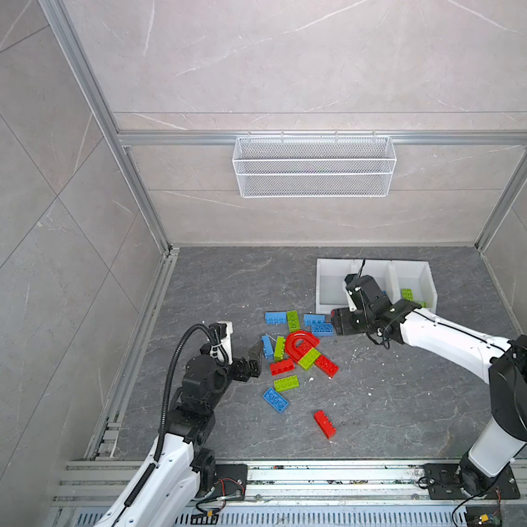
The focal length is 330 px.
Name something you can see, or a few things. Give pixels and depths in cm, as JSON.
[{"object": "red lego", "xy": [329, 368], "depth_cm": 91.5}, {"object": "blue lego", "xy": [273, 317], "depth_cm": 100.6}, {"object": "blue lego left upright", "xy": [269, 351], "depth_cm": 93.2}, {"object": "green lego", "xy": [293, 380], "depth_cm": 89.9}, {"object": "green lego under arch", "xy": [309, 358], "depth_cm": 93.0}, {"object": "red arch lego piece", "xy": [298, 344], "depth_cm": 97.3}]
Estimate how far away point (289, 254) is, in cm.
120.5
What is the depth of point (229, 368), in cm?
72.0
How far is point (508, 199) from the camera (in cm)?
108.5
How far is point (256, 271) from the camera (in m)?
1.16
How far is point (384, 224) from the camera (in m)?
1.20
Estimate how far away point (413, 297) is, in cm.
108.5
